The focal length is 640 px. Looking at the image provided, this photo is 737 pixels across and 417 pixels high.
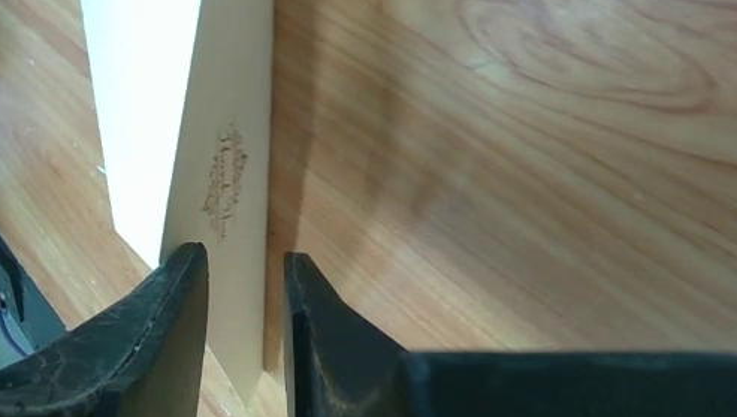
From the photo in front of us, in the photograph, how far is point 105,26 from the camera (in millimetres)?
223

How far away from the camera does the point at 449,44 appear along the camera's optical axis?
0.428 ft

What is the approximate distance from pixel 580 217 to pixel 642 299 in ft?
0.059

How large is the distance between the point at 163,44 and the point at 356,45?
3.35 inches

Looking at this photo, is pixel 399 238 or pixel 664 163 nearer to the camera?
pixel 664 163

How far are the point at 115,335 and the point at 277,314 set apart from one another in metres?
0.134

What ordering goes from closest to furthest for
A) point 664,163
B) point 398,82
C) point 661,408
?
point 661,408 → point 664,163 → point 398,82

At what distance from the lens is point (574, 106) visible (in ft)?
0.389

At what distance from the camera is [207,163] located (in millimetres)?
156

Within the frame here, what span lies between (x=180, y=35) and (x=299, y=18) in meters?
0.055

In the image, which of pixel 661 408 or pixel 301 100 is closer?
pixel 661 408

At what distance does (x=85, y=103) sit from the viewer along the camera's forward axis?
27.0cm

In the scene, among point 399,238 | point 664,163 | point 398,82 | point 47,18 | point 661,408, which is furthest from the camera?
point 47,18

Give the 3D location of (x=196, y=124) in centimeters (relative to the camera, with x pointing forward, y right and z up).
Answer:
(14.5, -4.0, 2.0)

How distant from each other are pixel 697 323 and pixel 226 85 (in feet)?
0.352

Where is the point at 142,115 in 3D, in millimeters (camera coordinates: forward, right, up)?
(231, -85, 35)

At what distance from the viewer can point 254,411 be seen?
0.881 feet

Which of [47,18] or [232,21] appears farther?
[47,18]

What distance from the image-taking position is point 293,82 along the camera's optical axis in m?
0.168

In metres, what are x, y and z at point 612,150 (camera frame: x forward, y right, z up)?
(0.118, 0.041, 0.010)

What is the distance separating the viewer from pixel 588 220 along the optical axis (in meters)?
0.126

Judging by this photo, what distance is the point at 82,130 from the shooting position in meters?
0.284

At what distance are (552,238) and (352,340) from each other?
0.058 metres
